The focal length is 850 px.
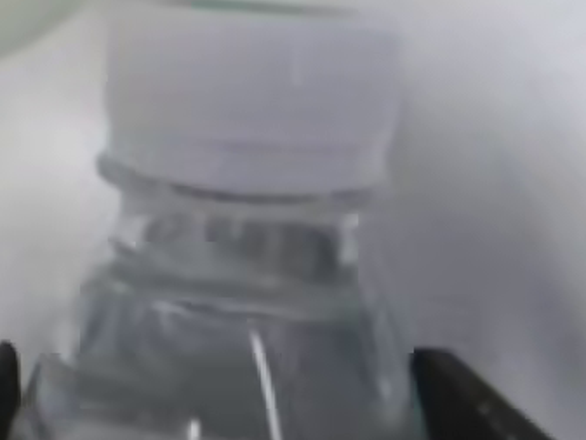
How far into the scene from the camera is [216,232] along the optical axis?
14.4cm

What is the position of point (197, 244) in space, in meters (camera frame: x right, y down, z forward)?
(-0.016, 0.004, 0.144)

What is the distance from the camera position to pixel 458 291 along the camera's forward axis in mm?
154

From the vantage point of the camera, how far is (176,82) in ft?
0.460

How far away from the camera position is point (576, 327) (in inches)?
6.21

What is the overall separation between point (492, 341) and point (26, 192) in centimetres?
8.5

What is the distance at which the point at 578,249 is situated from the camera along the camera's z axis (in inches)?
6.09

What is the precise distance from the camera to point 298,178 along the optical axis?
144 mm

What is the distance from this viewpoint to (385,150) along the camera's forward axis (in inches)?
5.78

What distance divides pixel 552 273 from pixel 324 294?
0.040 meters

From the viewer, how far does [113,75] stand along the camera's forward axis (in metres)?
0.140

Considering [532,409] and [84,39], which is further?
[532,409]

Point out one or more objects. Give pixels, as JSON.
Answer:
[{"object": "bottle", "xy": [235, 320]}]

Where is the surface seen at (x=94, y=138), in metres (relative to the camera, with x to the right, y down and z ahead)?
(-0.034, -0.014, 0.142)

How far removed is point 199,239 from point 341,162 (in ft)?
0.089
